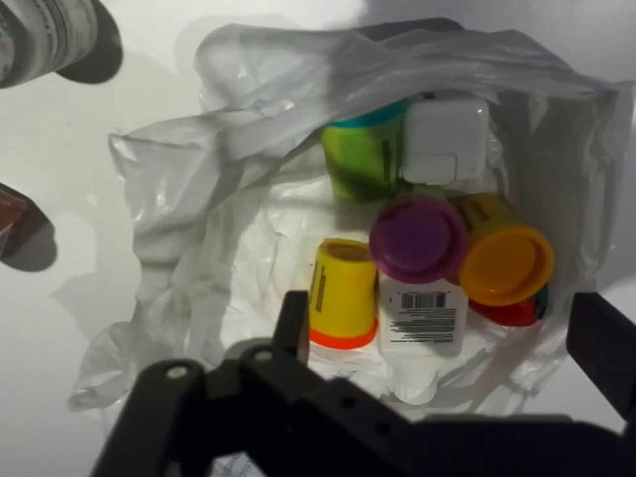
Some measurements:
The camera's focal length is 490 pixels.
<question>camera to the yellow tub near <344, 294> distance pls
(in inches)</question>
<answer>11.3</answer>
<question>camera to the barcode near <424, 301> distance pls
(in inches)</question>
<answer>11.7</answer>
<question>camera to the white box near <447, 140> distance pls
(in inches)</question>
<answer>9.9</answer>
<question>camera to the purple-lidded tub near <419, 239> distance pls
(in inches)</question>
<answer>10.0</answer>
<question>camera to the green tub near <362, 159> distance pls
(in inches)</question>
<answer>9.6</answer>
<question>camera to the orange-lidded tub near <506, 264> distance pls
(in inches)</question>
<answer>10.2</answer>
